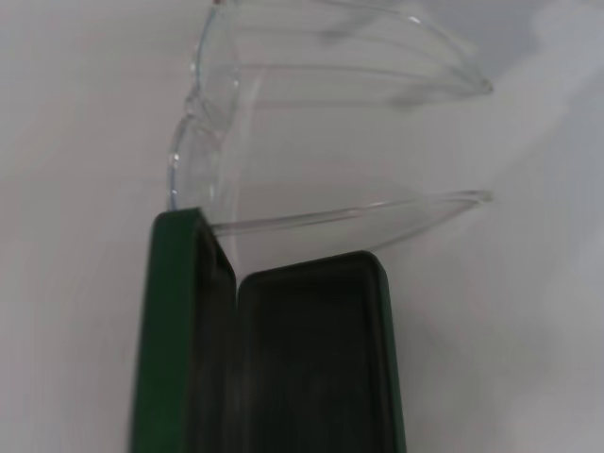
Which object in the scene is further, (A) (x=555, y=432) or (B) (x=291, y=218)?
(B) (x=291, y=218)

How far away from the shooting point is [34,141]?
0.33 metres

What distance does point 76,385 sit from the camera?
0.25 m

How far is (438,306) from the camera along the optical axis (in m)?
0.25

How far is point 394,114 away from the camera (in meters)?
0.30

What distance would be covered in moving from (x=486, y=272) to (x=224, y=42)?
0.21 m

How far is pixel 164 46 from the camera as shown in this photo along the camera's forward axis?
0.36 m

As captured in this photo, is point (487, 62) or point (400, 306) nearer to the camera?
point (400, 306)

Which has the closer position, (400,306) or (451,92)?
(400,306)

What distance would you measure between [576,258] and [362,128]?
0.394 ft

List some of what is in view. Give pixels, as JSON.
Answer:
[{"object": "green glasses case", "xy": [311, 369]}, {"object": "clear glasses", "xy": [284, 124]}]

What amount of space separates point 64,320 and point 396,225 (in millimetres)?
162

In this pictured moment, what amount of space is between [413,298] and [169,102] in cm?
18.1

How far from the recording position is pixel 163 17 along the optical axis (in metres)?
0.37

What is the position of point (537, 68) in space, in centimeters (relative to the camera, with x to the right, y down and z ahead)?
(12.7, -8.5, 30.7)

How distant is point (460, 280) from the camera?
254 mm

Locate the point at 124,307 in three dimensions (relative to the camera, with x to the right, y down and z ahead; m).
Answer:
(-0.080, 0.037, 0.270)

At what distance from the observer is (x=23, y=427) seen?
24.8 centimetres
